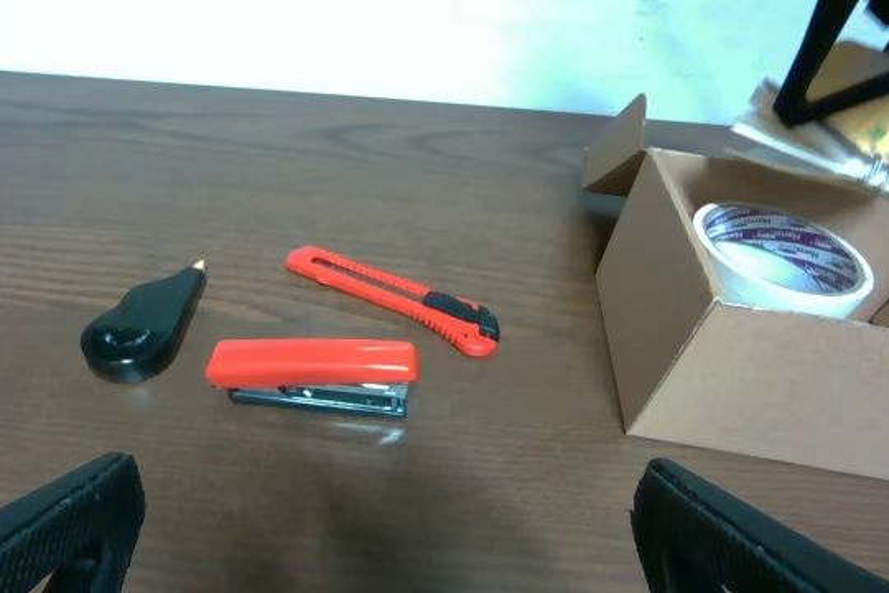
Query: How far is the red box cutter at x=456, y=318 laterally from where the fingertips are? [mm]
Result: Roughly 42 millimeters to the right for the red box cutter at x=456, y=318.
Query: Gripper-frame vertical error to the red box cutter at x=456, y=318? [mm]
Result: The up/down offset of the red box cutter at x=456, y=318 from the tool axis, in the gripper's frame, is 79 millimeters down.
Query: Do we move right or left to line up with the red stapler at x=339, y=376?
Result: Left for the red stapler at x=339, y=376.
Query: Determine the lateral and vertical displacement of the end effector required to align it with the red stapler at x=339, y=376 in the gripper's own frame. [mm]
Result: The in-plane displacement from the gripper axis to the red stapler at x=339, y=376 amounts to 22 millimeters to the left and 74 millimeters down.
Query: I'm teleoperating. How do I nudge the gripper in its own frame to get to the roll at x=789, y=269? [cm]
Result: Using the gripper's own axes, the move from the fingertips to the roll at x=789, y=269 is 22 centimeters to the right, 4 centimeters down and 19 centimeters forward.
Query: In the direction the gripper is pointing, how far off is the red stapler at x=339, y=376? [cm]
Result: Close to 14 centimeters.
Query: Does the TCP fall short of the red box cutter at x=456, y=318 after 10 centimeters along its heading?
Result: Yes.
